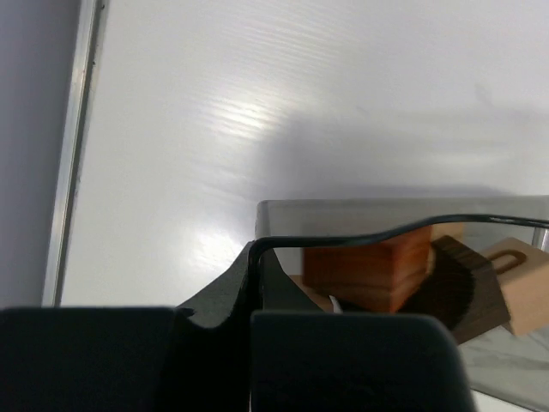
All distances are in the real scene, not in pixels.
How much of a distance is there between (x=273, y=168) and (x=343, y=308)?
4.44 inches

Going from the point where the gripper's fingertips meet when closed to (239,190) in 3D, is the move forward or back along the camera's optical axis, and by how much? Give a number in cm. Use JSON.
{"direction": "forward", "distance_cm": 8.7}

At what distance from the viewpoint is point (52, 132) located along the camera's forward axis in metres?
0.24

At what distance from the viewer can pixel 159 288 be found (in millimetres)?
255

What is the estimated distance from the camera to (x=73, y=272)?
25.7 centimetres

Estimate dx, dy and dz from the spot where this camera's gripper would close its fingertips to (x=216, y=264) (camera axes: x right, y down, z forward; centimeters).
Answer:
(-3.6, 2.4, 9.9)

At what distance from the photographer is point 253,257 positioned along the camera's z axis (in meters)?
0.12

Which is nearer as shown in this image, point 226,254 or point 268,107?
point 268,107

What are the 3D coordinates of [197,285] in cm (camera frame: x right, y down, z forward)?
(-5.7, 5.8, 25.3)

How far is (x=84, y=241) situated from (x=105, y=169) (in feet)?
0.19

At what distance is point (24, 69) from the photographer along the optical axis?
219mm

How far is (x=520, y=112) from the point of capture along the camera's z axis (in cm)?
21.7

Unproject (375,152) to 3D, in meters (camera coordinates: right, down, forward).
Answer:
(0.069, -0.038, 0.227)

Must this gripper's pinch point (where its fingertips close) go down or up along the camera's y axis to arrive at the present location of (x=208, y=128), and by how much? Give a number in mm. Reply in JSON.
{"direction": "up", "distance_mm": 72}

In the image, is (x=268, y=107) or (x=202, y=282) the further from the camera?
(x=202, y=282)

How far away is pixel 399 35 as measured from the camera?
21.2cm

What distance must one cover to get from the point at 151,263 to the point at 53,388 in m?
0.23

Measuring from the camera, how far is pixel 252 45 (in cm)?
21.7

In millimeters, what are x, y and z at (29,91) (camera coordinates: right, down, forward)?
(-166, -80, 226)

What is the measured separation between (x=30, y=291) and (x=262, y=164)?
8.37 inches

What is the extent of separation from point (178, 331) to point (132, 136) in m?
0.22

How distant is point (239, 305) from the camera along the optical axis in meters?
0.08

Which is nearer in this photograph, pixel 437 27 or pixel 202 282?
pixel 437 27

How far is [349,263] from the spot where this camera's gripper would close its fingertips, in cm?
4.2

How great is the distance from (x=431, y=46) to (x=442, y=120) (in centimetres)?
4.7
